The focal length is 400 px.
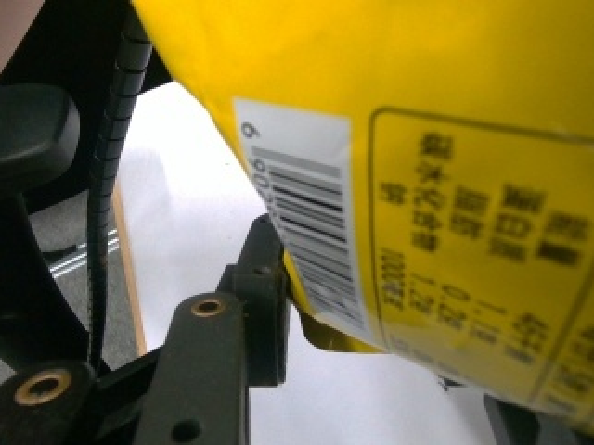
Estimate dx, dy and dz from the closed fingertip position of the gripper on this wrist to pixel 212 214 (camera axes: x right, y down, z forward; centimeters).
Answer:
(-6.3, -1.1, 12.7)

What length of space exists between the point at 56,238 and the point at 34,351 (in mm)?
1112

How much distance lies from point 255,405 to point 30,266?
0.671 feet

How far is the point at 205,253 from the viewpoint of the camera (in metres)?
0.222

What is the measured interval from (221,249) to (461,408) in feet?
0.450

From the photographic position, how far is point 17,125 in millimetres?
207

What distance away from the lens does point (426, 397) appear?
0.151 meters

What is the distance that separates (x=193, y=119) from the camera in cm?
30.2

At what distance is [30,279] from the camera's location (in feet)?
0.942

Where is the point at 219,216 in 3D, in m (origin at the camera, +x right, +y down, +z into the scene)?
(-0.044, -0.004, 0.236)

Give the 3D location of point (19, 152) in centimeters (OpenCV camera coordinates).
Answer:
(-13.0, -3.3, 19.5)

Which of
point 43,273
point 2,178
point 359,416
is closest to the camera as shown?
point 359,416

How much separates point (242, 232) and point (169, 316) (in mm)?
57

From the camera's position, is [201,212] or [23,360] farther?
[23,360]

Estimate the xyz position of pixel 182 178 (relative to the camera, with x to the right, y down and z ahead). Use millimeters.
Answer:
(-73, -28, 264)

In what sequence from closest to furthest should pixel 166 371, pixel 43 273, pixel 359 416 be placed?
pixel 166 371 < pixel 359 416 < pixel 43 273

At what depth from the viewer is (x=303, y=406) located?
0.160 metres

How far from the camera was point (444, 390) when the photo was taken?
0.151 meters

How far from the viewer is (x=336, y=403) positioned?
0.519ft

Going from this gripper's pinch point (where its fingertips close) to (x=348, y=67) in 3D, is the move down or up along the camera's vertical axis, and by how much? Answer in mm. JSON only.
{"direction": "up", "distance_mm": 23}

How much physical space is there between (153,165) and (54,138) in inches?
3.10

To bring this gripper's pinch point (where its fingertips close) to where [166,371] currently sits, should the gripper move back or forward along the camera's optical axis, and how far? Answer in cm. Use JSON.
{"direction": "back", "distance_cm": 5.1}

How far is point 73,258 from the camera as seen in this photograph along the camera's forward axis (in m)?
1.215

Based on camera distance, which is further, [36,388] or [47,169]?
[47,169]

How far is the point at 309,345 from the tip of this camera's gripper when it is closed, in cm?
8.0

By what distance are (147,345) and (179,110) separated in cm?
18.9

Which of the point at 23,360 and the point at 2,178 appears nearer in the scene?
the point at 2,178
